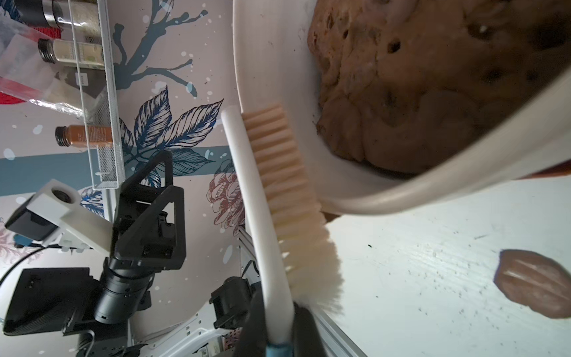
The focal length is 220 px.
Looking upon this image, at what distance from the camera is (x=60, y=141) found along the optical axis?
1.576 ft

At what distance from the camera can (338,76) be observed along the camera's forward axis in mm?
175

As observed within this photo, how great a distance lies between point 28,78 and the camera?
0.438 meters

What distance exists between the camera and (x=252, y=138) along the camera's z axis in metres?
0.100

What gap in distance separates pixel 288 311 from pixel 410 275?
0.233 m

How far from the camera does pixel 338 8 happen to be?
0.532 feet

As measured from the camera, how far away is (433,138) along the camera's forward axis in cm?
11.5

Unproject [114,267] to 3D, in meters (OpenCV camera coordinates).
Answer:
(-0.188, 0.091, 0.239)

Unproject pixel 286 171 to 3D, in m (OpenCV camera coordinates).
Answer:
(0.000, -0.003, 0.096)

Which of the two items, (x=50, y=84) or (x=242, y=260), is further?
(x=242, y=260)

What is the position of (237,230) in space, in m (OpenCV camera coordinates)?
(-0.178, 0.178, 0.812)

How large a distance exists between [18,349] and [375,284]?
2.891 ft

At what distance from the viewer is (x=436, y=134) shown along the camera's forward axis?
113 millimetres

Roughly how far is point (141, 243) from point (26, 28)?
23.04 inches

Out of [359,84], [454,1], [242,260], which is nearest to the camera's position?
[454,1]

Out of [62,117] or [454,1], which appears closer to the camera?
[454,1]

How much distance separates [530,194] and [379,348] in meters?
0.245

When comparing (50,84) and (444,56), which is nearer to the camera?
(444,56)

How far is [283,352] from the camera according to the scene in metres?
0.071

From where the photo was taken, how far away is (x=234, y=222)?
0.802 m

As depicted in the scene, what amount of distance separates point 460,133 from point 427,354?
251 mm

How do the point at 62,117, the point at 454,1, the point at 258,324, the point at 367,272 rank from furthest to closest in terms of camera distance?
the point at 62,117 → the point at 367,272 → the point at 454,1 → the point at 258,324

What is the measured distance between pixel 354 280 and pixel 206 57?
68.8 centimetres
